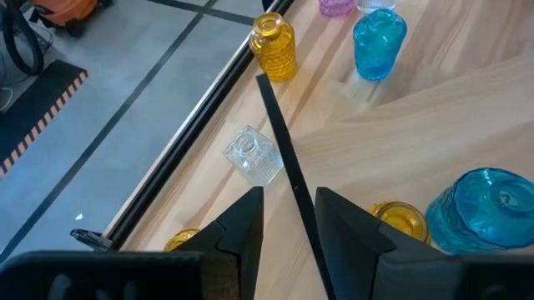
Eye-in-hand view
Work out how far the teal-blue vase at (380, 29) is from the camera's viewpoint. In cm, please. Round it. 36
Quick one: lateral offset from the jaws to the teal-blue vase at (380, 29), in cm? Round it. right 14
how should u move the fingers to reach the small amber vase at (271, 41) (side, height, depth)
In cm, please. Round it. left 1, up 7 and forward 34
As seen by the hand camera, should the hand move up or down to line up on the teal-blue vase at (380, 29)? up
